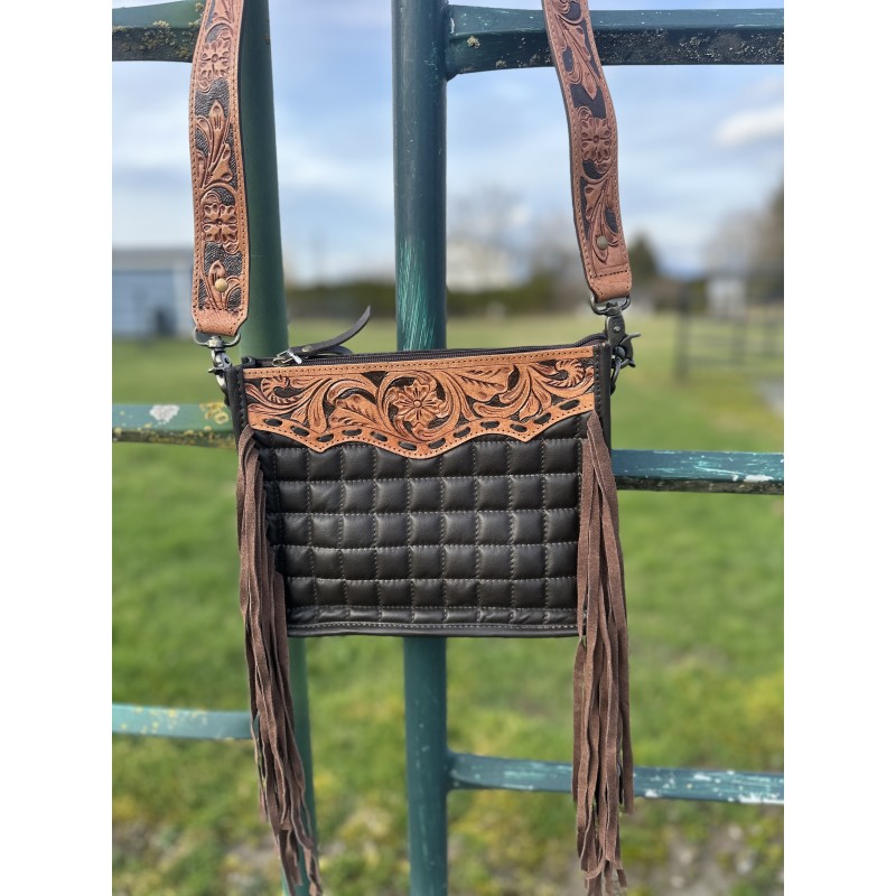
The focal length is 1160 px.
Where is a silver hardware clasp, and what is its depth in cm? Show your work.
Pixel: (216, 354)
Opposite edges: (207, 333), (226, 393)
Apparent size = √((226 − 207)² + (393 − 333)²) = 63 px
Physical size ≈ 4.2 cm
Distance from the camera = focal length × physical size / apparent size = 1160 × 4.2 / 63 = 77.3 cm
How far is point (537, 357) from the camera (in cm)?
75.6
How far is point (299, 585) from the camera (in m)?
0.812
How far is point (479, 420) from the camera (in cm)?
77.2
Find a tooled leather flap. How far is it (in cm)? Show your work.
Pixel: (421, 398)
Opposite edges: (246, 408), (593, 384)
Apparent size = √((593 − 246)² + (408 − 384)²) = 348 px
Physical size ≈ 23.1 cm
Distance from the camera = focal length × physical size / apparent size = 1160 × 23.1 / 348 = 77.0 cm
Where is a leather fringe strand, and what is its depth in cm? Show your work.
Pixel: (599, 675)
Opposite edges: (596, 413), (599, 894)
Apparent size = √((599 − 596)² + (894 − 413)²) = 481 px
Physical size ≈ 31.7 cm
Distance from the camera = focal length × physical size / apparent size = 1160 × 31.7 / 481 = 76.4 cm
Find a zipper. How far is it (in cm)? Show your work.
Pixel: (408, 356)
Opposite edges: (243, 363), (603, 339)
Apparent size = √((603 − 243)² + (363 − 339)²) = 361 px
Physical size ≈ 23.7 cm
Distance from the camera = focal length × physical size / apparent size = 1160 × 23.7 / 361 = 76.2 cm
